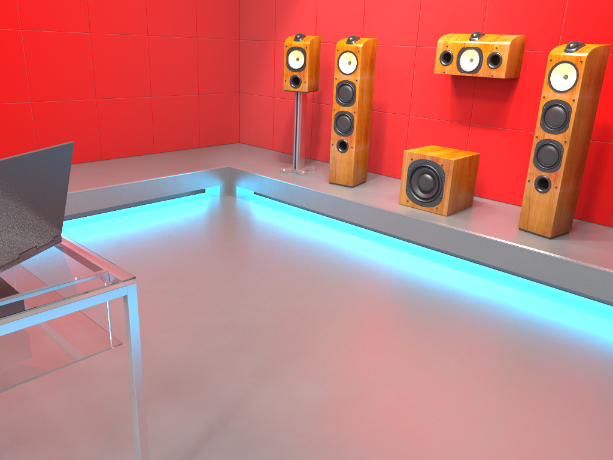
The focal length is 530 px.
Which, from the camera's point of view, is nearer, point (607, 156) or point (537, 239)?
point (537, 239)

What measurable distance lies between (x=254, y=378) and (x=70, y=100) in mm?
3073

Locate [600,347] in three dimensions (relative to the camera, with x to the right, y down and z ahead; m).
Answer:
(1.32, 0.53, 2.38)

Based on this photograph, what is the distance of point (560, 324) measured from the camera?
8.44 feet

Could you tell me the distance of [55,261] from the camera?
52.5 inches

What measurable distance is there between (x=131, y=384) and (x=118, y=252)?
1.99 meters

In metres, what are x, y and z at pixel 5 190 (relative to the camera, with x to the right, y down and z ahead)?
(-0.66, -0.09, 1.16)

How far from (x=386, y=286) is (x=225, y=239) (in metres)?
1.16

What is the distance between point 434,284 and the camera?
295cm

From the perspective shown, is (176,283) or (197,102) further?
(197,102)

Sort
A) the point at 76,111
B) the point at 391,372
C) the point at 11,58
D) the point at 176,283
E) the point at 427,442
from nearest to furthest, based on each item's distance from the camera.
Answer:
1. the point at 427,442
2. the point at 391,372
3. the point at 176,283
4. the point at 11,58
5. the point at 76,111

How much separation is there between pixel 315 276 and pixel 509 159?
1628 millimetres

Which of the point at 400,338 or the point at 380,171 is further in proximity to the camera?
the point at 380,171

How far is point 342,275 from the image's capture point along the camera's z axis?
119 inches

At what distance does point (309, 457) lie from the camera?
167cm

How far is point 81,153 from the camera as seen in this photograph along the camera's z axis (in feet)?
14.1

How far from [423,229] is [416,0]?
1.73 meters

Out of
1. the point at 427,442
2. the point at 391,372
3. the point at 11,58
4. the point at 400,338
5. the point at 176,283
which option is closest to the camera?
the point at 427,442

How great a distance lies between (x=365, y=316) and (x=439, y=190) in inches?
44.5

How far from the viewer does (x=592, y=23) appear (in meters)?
3.09

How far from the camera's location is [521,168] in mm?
3550

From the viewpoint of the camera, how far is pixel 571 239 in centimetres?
300

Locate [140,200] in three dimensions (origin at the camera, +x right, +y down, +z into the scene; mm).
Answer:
(-1215, -217, 3895)
